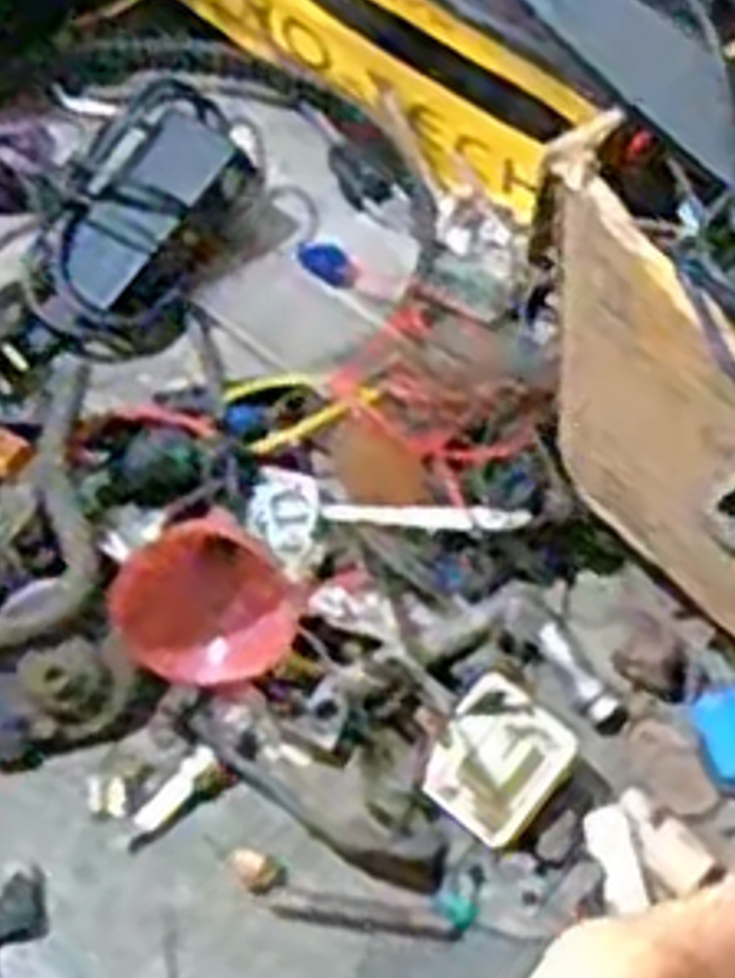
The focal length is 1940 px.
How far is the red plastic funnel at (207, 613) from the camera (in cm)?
86.2
